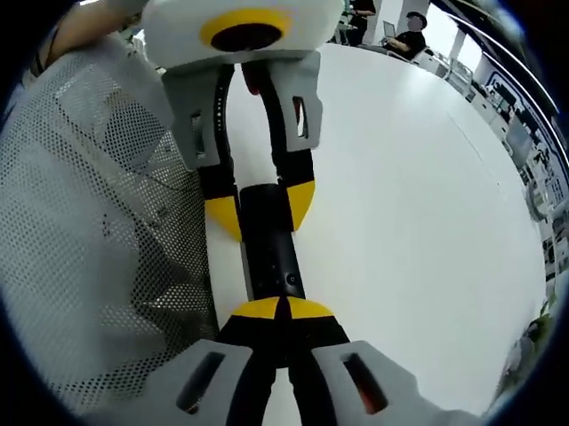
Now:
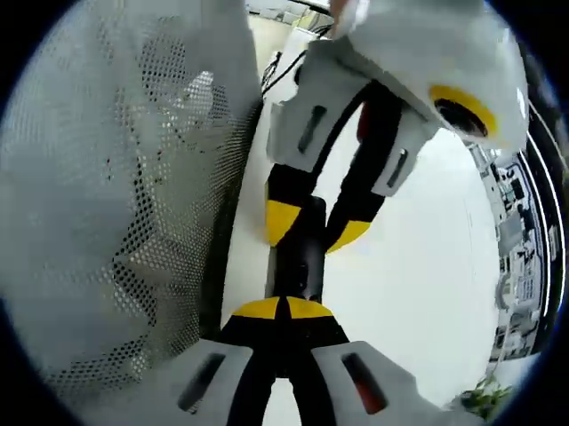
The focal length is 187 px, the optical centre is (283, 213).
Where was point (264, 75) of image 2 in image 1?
hidden
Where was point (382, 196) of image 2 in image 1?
[307, 150]
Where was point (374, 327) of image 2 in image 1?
[388, 289]
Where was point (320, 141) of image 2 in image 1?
[211, 136]
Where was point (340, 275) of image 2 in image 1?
[324, 247]
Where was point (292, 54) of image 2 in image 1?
hidden
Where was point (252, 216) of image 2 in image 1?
[218, 223]
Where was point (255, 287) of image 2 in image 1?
[238, 282]
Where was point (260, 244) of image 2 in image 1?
[232, 244]
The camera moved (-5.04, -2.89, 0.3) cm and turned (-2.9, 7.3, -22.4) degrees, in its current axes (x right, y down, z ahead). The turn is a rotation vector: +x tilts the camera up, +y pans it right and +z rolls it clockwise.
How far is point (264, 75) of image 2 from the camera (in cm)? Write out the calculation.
Same point in image 1: hidden, so can't triangulate
Estimated depth ≈ 23.3 cm
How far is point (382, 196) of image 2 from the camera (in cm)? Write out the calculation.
Same point in image 1: (307, 150)
Lens distortion: too large to triangulate
Estimated depth ≈ 11.2 cm
